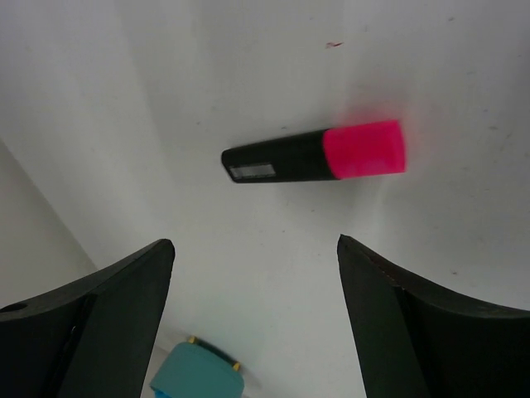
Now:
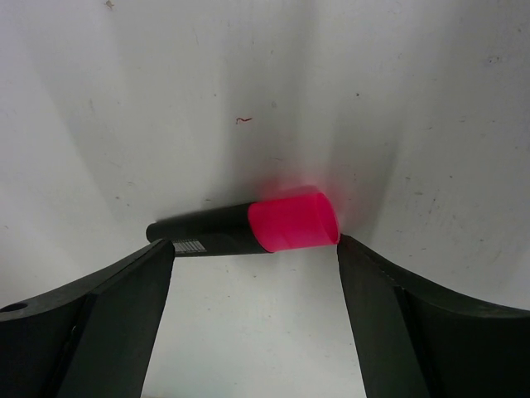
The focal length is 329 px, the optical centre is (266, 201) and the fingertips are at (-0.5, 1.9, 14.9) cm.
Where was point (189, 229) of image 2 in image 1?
[264, 152]
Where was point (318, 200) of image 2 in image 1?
[393, 128]
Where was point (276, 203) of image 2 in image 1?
[351, 130]
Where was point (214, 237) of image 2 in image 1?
[287, 161]
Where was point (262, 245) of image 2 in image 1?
[332, 172]
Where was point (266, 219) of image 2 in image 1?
[339, 146]
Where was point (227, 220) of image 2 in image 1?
[301, 145]
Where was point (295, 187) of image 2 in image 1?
[373, 117]
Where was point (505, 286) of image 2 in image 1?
out of view
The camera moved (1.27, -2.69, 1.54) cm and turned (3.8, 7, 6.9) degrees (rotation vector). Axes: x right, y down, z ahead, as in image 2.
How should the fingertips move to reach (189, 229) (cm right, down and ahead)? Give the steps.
In image 1: (264, 152)
Lens distortion: small
Without the rotation = (264, 152) rotated by (-3.8, -7, -6.9) degrees = (219, 177)
Parallax in y = 177 - 229 = -52 px
Pixels from centre = 177 - 201 = -24 px
Depth = (focal length × move down - pixels from centre × move ahead) / parallax = (329 × (-2.69) - (-24) × 1.54) / (-52) = (-885.01 - (-36.96)) / (-52) = -848.05 / (-52) = 16.3 cm
Right of the camera = (x - centre x) × depth / focal length = (189 - 266) × 16.3 / 329 = -3.8 cm
Down from the camera = (y - centre y) × depth / focal length = (229 - 201) × 16.3 / 329 = 1.4 cm
Offset = (right, down, depth) - fingertips = (-3.8, 1.4, 16.3) - (-0.5, 1.9, 14.9) = (-3.3, -0.5, 1.4) cm
Would closing now pinch that exact spot? maybe
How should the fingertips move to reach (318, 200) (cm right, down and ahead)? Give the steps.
In image 1: (393, 128)
Lens distortion: small
Without the rotation = (393, 128) rotated by (-3.8, -7, -6.9) degrees = (340, 141)
Parallax in y = 141 - 200 = -59 px
Pixels from centre = 141 - 201 = -60 px
Depth = (focal length × move down - pixels from centre × move ahead) / parallax = (329 × (-2.69) - (-60) × 1.54) / (-59) = (-885.01 - (-92.4)) / (-59) = -792.61 / (-59) = 13.4 cm
Right of the camera = (x - centre x) × depth / focal length = (318 - 266) × 13.4 / 329 = 2.1 cm
Down from the camera = (y - centre y) × depth / focal length = (200 - 201) × 13.4 / 329 = 0.0 cm
Offset = (right, down, depth) - fingertips = (2.1, 0.0, 13.4) - (-0.5, 1.9, 14.9) = (2.6, -1.9, -1.5) cm
Would closing now pinch that exact spot? no
